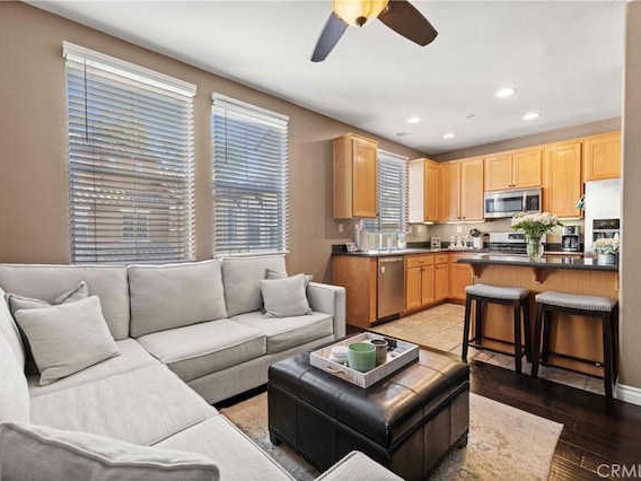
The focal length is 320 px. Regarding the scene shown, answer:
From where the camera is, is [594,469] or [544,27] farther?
[544,27]

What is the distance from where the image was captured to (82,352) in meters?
1.73

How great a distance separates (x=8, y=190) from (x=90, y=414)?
1.79m

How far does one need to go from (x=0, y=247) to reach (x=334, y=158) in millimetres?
3364

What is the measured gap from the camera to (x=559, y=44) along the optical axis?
2.66m

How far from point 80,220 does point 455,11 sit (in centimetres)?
314

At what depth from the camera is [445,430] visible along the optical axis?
156cm

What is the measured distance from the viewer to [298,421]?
161cm

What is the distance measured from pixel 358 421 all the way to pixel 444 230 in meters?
5.44

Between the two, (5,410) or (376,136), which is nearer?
(5,410)

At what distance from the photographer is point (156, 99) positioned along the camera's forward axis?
2802 millimetres

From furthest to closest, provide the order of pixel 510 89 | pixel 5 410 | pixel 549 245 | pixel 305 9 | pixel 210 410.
pixel 549 245 → pixel 510 89 → pixel 305 9 → pixel 210 410 → pixel 5 410

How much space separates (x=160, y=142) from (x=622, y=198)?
361 cm

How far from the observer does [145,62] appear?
2732 mm

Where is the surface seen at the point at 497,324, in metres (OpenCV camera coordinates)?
(1.70, 0.81, 3.08)

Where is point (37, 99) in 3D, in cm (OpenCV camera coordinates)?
(-199, -99, 227)

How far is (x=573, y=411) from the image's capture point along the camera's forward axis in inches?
81.9

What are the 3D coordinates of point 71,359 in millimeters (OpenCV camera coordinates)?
(-1294, 619, 1678)

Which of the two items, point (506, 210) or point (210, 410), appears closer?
point (210, 410)

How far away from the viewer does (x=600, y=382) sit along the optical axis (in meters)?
2.47

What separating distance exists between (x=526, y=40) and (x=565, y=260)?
1887mm

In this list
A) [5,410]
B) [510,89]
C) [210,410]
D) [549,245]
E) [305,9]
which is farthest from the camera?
[549,245]

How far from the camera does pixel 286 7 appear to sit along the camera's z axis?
7.30 feet
